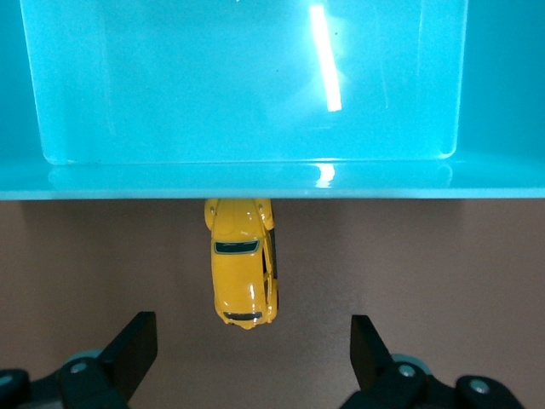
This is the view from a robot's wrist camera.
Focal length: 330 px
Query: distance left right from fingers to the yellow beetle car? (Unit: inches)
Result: left by 0.5 in
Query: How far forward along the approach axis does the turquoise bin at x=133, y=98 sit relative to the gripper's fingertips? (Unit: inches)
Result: 3.2 in
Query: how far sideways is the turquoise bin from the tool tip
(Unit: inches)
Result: left by 3.6 in
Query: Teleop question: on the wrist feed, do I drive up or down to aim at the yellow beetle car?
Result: up
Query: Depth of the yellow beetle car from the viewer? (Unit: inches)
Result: 8.8 in
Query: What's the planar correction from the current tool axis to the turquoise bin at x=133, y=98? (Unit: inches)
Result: left by 3.6 in, up by 5.3 in
